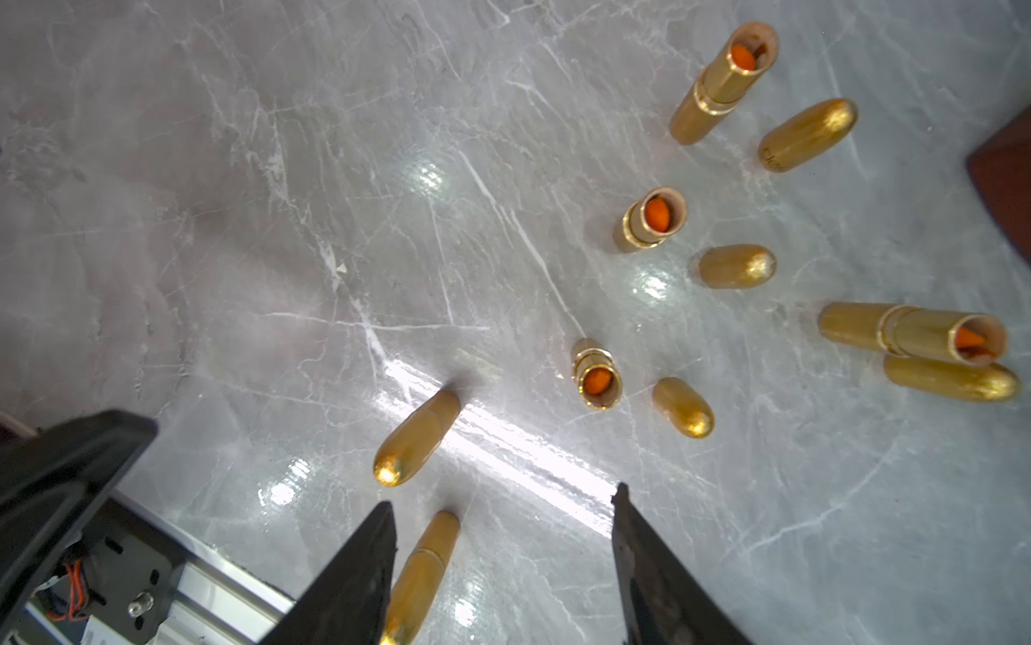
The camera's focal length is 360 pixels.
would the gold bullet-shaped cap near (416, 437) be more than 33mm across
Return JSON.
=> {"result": false}
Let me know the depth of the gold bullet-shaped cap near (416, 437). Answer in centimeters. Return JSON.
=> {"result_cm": 15.3}
